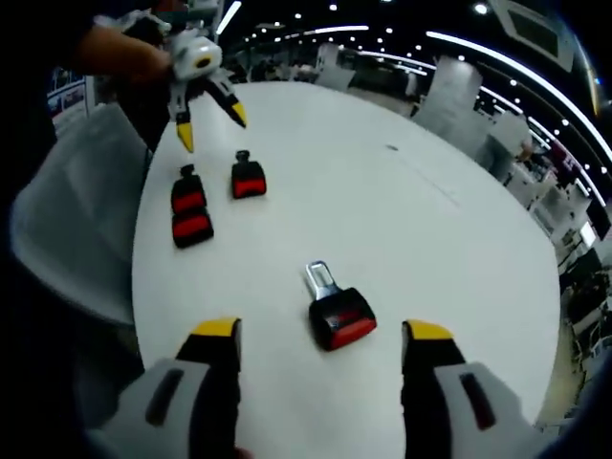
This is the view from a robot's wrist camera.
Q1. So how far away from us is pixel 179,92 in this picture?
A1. About 20.2 centimeters.

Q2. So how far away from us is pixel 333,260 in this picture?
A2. About 22.4 centimeters.

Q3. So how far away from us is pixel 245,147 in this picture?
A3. About 38.9 centimeters.

